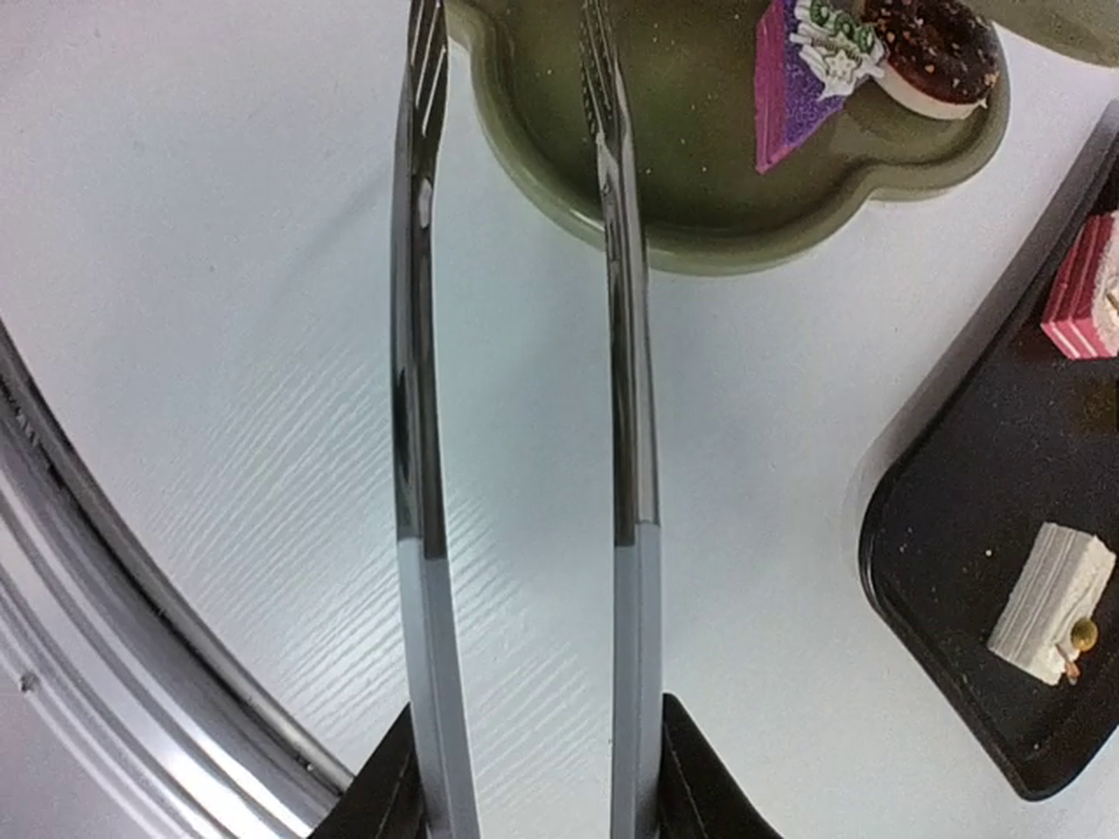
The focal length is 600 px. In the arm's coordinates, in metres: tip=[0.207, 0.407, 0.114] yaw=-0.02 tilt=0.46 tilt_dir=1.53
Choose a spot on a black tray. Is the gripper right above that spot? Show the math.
Black tray: at (1020, 453)
Where the gripper would land: (541, 565)
Gap right in the picture ≈ 0.214 m
Gap up in the picture ≈ 0.032 m
Picture right, in the arm's axes = (cos(yaw), sin(yaw)) = (cos(-0.02), sin(-0.02)) = (1.000, -0.020)
Picture up, in the arm's axes = (-sin(yaw), cos(yaw)) = (0.020, 1.000)
Move = gap right × picture right + gap up × picture up = 0.214 × (1.000, -0.020) + 0.032 × (0.020, 1.000) = (0.215, 0.028) m
Goal = tip + move = (0.207, 0.407) + (0.215, 0.028) = (0.422, 0.435) m
Length of the move = √(0.215² + 0.028²) = 0.217 m
Lined up (within 0.02 m)? 0.217 ≥ 0.02, so no
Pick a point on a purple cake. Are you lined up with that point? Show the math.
Purple cake: at (817, 51)
Where the gripper would land: (541, 565)
Gap right in the picture ≈ 0.099 m
Gap up in the picture ≈ 0.178 m
Picture right, in the arm's axes = (cos(yaw), sin(yaw)) = (cos(-0.02), sin(-0.02)) = (1.000, -0.020)
Picture up, in the arm's axes = (-sin(yaw), cos(yaw)) = (0.020, 1.000)
Move = gap right × picture right + gap up × picture up = 0.099 × (1.000, -0.020) + 0.178 × (0.020, 1.000) = (0.103, 0.176) m
Goal = tip + move = (0.207, 0.407) + (0.103, 0.176) = (0.310, 0.583) m
Length of the move = √(0.103² + 0.176²) = 0.204 m
Lined up (within 0.02 m)? 0.204 ≥ 0.02, so no
